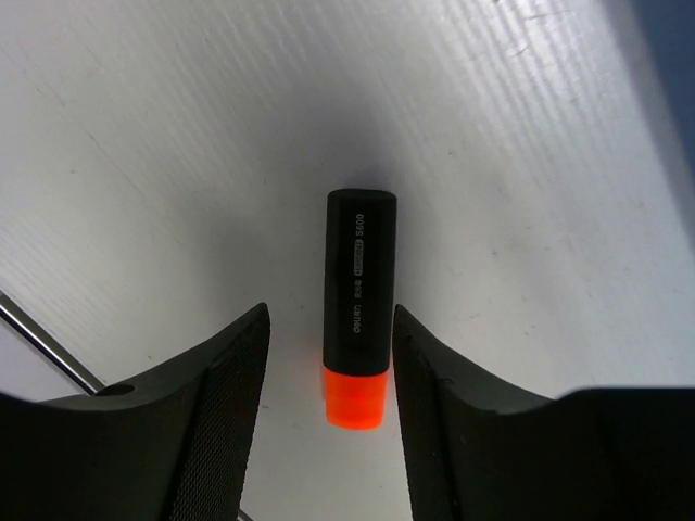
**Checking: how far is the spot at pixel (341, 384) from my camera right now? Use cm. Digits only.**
16.8

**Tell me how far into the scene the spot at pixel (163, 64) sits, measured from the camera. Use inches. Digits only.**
5.4

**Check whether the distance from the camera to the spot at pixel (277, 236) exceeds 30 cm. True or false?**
false

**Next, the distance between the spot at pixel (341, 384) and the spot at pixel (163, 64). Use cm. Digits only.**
13.1

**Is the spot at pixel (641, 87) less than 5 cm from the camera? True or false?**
false

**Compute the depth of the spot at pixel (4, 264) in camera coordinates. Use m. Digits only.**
0.185

